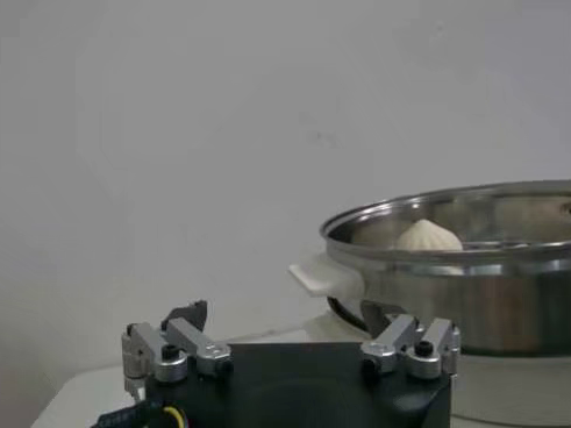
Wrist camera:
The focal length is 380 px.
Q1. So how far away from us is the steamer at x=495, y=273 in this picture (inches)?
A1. 9.7 in

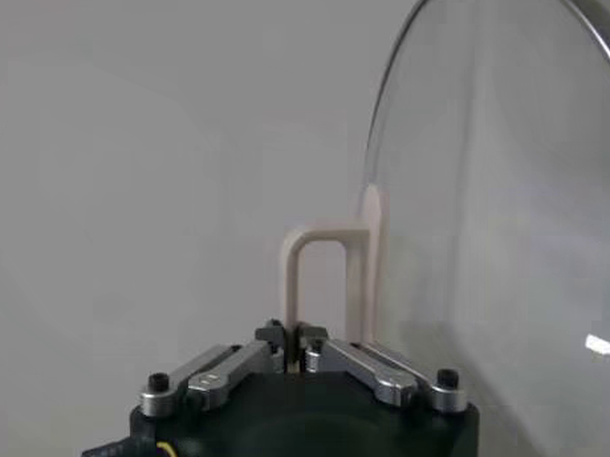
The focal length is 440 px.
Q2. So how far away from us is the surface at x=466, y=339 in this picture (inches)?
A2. 18.7 in

